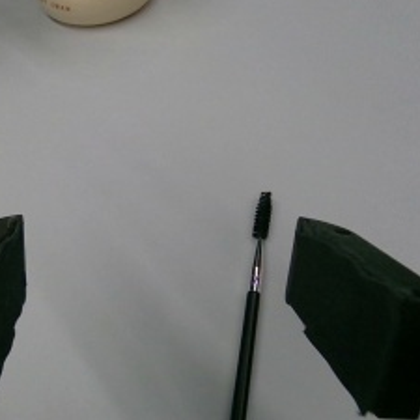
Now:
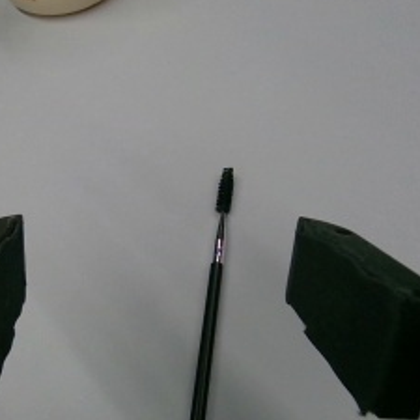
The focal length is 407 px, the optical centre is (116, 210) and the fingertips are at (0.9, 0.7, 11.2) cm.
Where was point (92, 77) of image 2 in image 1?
[125, 90]
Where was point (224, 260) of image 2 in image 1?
[262, 288]
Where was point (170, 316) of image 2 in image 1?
[189, 331]
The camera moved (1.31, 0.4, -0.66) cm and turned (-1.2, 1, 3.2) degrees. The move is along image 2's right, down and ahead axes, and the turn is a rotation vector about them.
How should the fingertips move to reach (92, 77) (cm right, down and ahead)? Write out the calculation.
Same point in image 1: (125, 90)
Lens distortion: small
Without the rotation = (125, 90) rotated by (1.2, -1, -3.2) degrees = (111, 81)
Shift in x = 111 - 92 = 19 px
Pixels from centre = 111 - 116 = -5 px
Depth = (focal length * move right - pixels from centre * move ahead) / shift = (407 * 1.31 - (-5) * (-0.66)) / 19 = (533.17 - 3.3) / 19 = 529.87 / 19 = 27.9 cm
Right of the camera = (x - centre x) * depth / focal length = (92 - 116) * 27.9 / 407 = -1.6 cm
Down from the camera = (y - centre y) * depth / focal length = (77 - 210) * 27.9 / 407 = -9.1 cm
From the fingertips = (right, down, depth) - fingertips = (-1.6, -9.1, 27.9) - (0.9, 0.7, 11.2) = (-2.5, -9.8, 16.7) cm
Between the fingers? no
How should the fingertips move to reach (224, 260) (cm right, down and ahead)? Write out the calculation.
Same point in image 1: (262, 288)
Lens distortion: small
Without the rotation = (262, 288) rotated by (1.2, -1, -3.2) degrees = (257, 271)
Shift in x = 257 - 224 = 33 px
Pixels from centre = 257 - 116 = 141 px
Depth = (focal length * move right - pixels from centre * move ahead) / shift = (407 * 1.31 - 141 * (-0.66)) / 33 = (533.17 - (-93.06)) / 33 = 626.23 / 33 = 19.0 cm
Right of the camera = (x - centre x) * depth / focal length = (224 - 116) * 19.0 / 407 = 5.0 cm
Down from the camera = (y - centre y) * depth / focal length = (260 - 210) * 19.0 / 407 = 2.3 cm
From the fingertips = (right, down, depth) - fingertips = (5.0, 2.3, 19.0) - (0.9, 0.7, 11.2) = (4.1, 1.6, 7.8) cm
Between the fingers? no
